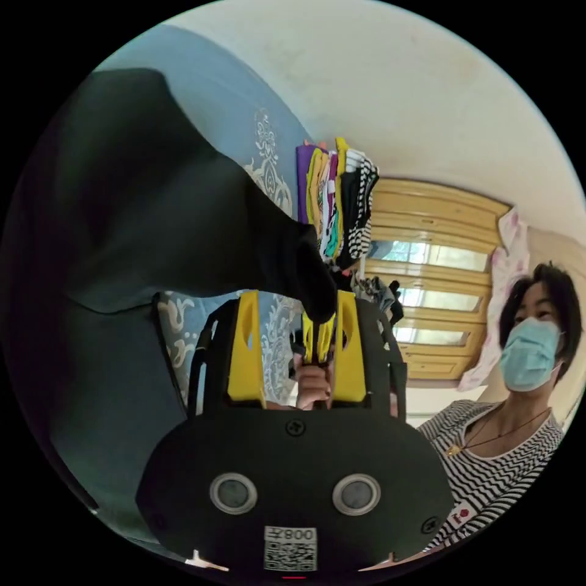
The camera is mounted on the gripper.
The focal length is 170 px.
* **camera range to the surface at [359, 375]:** 68 mm
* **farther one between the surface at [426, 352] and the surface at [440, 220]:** The surface at [426, 352]
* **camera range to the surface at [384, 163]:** 837 mm
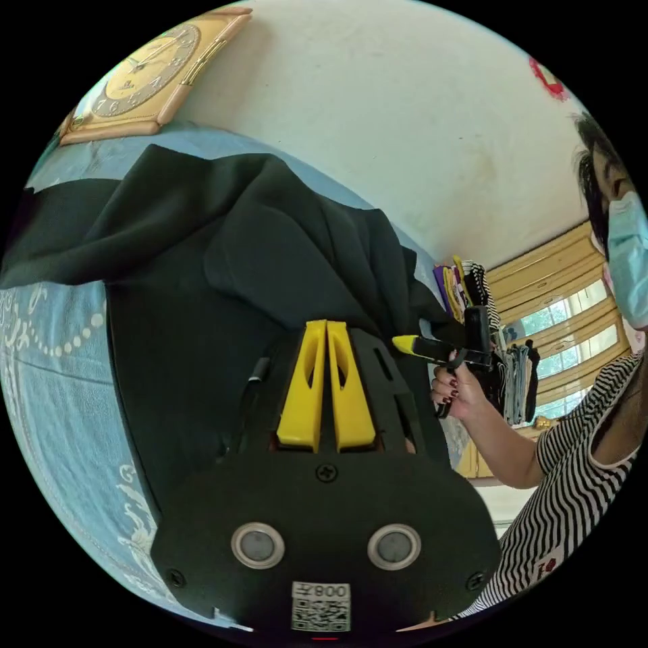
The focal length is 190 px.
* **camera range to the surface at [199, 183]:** 178 mm
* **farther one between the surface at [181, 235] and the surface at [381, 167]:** The surface at [381, 167]
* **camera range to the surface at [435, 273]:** 934 mm
